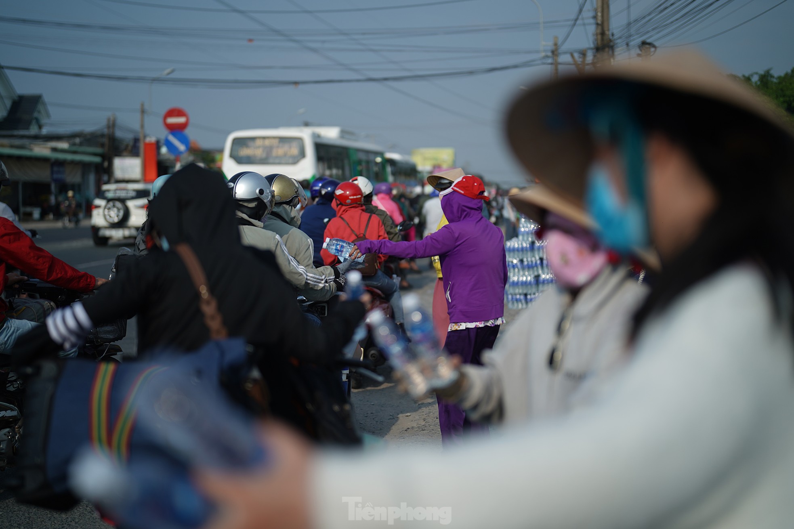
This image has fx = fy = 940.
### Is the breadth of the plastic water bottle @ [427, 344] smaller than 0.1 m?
Yes

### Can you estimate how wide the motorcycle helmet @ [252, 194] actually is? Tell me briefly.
Approximately 0.24 m.

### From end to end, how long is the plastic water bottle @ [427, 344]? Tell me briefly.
Somewhere around 0.21 m.

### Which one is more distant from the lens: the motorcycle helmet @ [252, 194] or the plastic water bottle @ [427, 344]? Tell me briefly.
The motorcycle helmet, I'd say.

